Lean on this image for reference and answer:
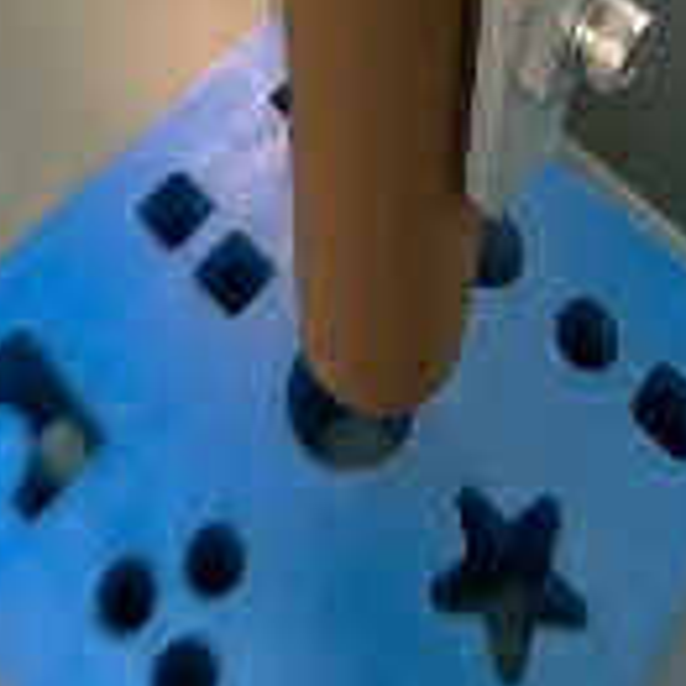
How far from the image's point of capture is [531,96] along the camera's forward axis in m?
0.112

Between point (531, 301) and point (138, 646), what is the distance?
15.1 cm

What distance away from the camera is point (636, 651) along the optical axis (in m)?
0.236

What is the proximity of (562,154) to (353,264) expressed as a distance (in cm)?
25.2

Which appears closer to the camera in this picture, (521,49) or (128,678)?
(521,49)

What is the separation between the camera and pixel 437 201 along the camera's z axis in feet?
0.446

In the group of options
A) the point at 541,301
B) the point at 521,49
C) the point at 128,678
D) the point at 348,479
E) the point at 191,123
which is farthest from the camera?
the point at 191,123

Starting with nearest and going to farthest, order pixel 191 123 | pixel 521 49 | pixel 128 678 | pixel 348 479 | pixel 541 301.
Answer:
pixel 521 49
pixel 128 678
pixel 348 479
pixel 541 301
pixel 191 123

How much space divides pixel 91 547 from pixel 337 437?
94 millimetres

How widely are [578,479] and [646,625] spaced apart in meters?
0.037

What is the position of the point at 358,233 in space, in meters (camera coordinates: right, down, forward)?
(0.003, -0.014, 0.141)

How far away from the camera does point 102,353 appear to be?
27.8cm

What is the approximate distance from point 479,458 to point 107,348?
127 mm

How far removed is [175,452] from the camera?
26.3 centimetres

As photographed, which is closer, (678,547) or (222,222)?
(678,547)

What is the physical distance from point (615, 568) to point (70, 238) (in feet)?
0.668

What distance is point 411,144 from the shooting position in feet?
0.415

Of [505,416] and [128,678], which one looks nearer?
[128,678]

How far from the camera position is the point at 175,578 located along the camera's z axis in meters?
0.247

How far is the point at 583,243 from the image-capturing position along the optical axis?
29.4cm

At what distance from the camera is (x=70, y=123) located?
0.392 metres

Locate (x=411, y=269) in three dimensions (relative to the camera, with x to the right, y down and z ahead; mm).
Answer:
(12, -10, 146)

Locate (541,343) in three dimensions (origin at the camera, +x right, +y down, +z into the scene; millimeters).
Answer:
(68, 0, 277)
